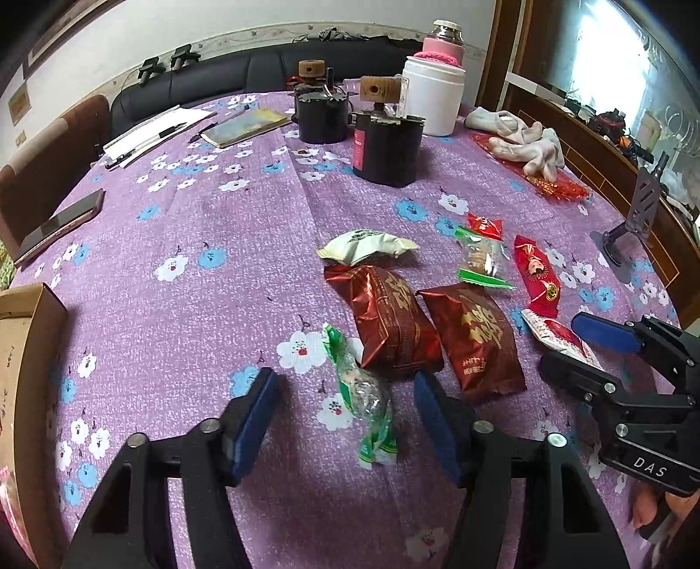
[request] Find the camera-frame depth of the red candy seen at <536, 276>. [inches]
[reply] Around 5.9 inches.
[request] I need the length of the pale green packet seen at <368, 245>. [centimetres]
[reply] Around 5.3 centimetres.
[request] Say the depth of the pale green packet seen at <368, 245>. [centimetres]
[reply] Around 15.0 centimetres.
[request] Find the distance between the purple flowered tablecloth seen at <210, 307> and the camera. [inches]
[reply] Around 5.6 inches.
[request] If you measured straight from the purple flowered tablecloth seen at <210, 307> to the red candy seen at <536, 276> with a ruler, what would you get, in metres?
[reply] Around 0.209 metres.
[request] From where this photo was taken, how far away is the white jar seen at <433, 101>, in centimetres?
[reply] Around 25.5 centimetres.
